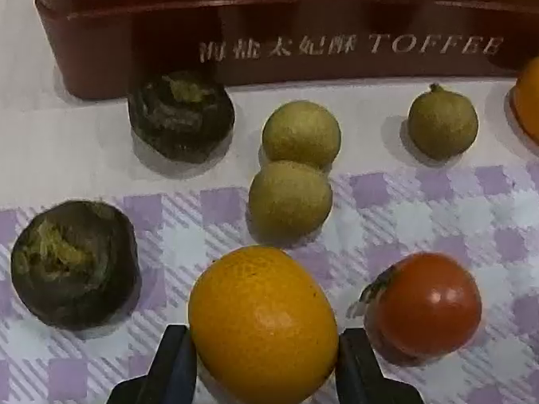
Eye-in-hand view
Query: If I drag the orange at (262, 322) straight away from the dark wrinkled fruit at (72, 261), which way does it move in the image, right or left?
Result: right
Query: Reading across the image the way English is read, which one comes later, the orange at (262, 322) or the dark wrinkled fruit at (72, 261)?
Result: the orange
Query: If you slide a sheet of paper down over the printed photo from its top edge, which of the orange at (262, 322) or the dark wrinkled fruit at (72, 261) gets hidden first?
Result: the dark wrinkled fruit
